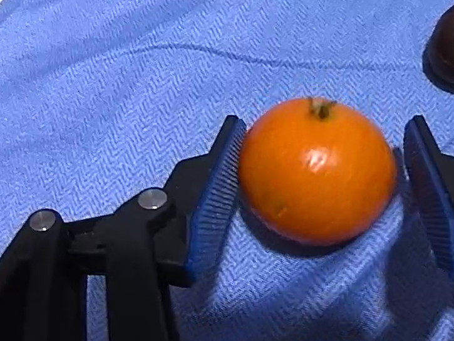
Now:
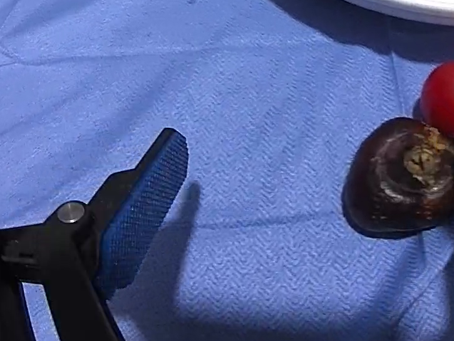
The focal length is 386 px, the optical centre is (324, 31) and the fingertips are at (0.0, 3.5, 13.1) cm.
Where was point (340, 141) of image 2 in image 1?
[421, 18]
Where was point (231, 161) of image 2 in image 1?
[327, 19]
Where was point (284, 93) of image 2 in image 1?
out of view
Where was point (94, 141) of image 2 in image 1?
out of view
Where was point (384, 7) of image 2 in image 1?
out of view
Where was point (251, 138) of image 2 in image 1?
[345, 5]
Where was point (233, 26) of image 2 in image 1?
out of view
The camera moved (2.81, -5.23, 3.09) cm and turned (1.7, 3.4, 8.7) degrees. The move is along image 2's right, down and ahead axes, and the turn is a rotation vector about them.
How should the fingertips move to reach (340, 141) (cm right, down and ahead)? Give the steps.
In image 1: (421, 18)
Lens distortion: small
With the camera's turn undone = (421, 18) rotated by (-1.7, -3.4, -8.7) degrees = (395, 17)
Disparity in y = 17 - 141 = -124 px
Pixels from centre = 17 - 31 = -14 px
Depth = (focal length * move down - pixels from centre * move ahead) / disparity = (386 * (-5.23) - (-14) * 3.09) / (-124) = (-2018.78 - (-43.26)) / (-124) = -1975.52 / (-124) = 15.9 cm
Right of the camera = (x - centre x) * depth / focal length = (340 - 324) * 15.9 / 386 = 0.7 cm
Down from the camera = (y - centre y) * depth / focal length = (141 - 31) * 15.9 / 386 = 4.5 cm
Offset = (right, down, depth) - fingertips = (0.7, 4.5, 15.9) - (0.0, 3.5, 13.1) = (0.7, 1.0, 2.8) cm
Is that point where the fingertips would close? no
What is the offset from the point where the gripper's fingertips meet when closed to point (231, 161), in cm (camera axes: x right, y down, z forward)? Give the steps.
In image 1: (327, 19)
Lens distortion: large, but it mostly cancels out here
With the camera's turn undone = (327, 19) rotated by (-1.7, -3.4, -8.7) degrees = (303, 32)
Disparity in y = 32 - 161 = -129 px
Pixels from centre = 32 - 31 = 1 px
Depth = (focal length * move down - pixels from centre * move ahead) / disparity = (386 * (-5.23) - 1 * 3.09) / (-129) = (-2018.78 - 3.09) / (-129) = -2021.87 / (-129) = 15.7 cm
Right of the camera ~ -4.1 cm
Down from the camera ~ 5.6 cm
Offset = (right, down, depth) - fingertips = (-4.1, 5.6, 15.7) - (0.0, 3.5, 13.1) = (-4.1, 2.1, 2.6) cm
Is that point where the fingertips would close? no
